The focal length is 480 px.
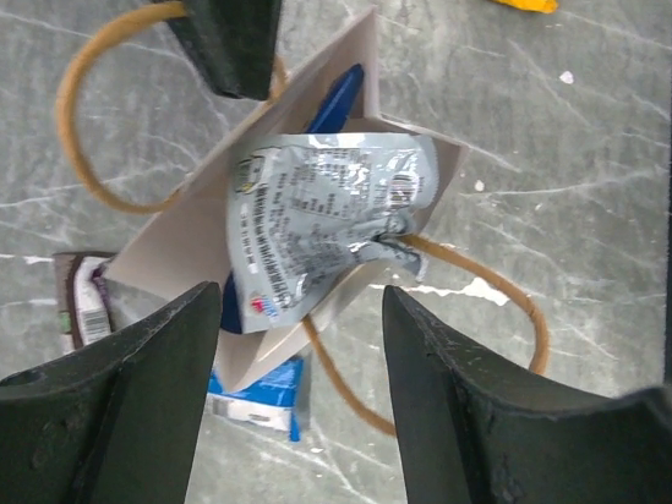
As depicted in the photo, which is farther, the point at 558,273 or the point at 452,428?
the point at 558,273

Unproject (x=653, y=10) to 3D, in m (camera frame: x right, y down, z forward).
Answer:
(0.240, -0.183, 0.363)

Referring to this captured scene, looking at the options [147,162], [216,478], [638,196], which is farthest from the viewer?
[147,162]

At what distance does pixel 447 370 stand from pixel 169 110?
1.352 feet

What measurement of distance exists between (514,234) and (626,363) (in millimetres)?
121

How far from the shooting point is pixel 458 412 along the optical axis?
80 mm

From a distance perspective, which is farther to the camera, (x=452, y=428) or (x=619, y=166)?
(x=619, y=166)

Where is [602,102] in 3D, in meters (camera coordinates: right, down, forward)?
(0.203, -0.114, 0.366)

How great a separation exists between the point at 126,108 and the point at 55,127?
78mm

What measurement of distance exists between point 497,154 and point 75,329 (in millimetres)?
383

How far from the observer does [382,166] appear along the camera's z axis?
0.622 feet

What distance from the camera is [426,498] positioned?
97 millimetres

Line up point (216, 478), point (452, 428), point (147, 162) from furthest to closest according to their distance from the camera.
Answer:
point (147, 162) > point (216, 478) > point (452, 428)

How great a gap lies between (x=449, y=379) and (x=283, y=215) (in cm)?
12.3

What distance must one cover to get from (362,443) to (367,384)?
4.6cm

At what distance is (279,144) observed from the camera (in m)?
0.190

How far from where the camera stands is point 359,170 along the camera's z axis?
0.611ft

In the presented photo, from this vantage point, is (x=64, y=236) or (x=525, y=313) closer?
(x=525, y=313)

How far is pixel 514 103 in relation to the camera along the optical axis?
377 mm

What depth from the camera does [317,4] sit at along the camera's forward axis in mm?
410

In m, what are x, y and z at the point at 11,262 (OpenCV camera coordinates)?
(-0.314, 0.010, 0.450)

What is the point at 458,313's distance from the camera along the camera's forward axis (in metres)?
0.375

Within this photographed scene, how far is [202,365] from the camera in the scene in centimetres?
12.4
